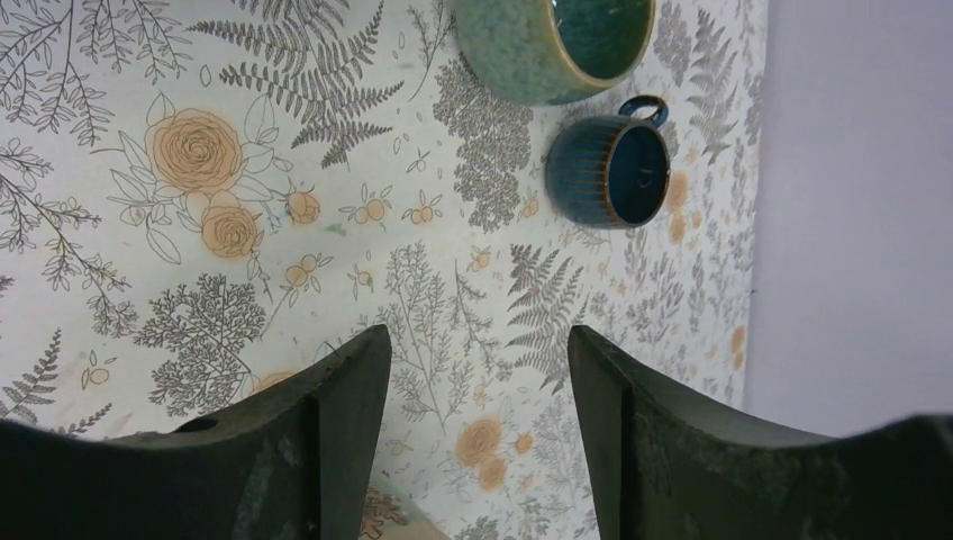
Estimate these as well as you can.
To get my fingers lined up with the mug at pixel (607, 160), which way and how far do I move sideways?
[A] left 8 cm
[B] right 8 cm
B

If the gripper moves 8.6 cm in the direction it points, is it still short of the mug at pixel (607, 160), or not?
[A] Yes
[B] No
A

